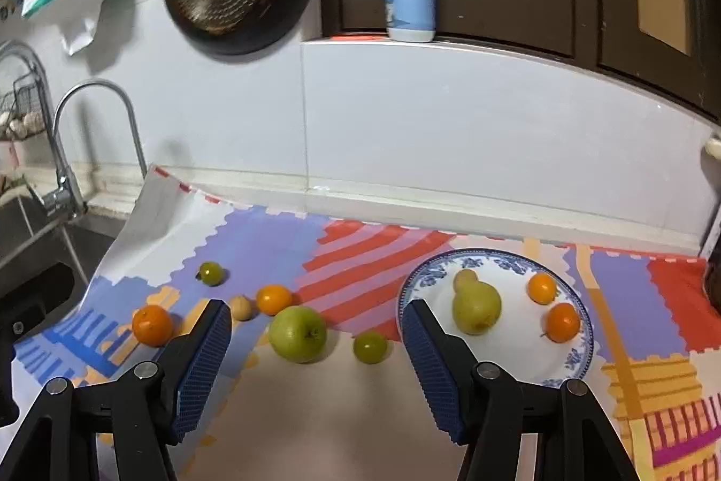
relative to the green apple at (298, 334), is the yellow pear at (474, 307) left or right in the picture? Right
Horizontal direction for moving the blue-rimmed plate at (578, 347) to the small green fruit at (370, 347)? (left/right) Left
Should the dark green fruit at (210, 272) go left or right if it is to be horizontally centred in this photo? Right
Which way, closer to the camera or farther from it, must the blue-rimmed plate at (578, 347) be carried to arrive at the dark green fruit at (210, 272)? Farther
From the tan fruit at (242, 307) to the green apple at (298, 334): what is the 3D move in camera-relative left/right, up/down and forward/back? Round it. Right by 2in, down by 0in, back by 2in
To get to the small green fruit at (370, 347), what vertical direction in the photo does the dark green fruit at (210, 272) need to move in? Down
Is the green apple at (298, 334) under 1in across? Nope
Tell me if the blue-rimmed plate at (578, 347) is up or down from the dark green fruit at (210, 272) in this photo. Down
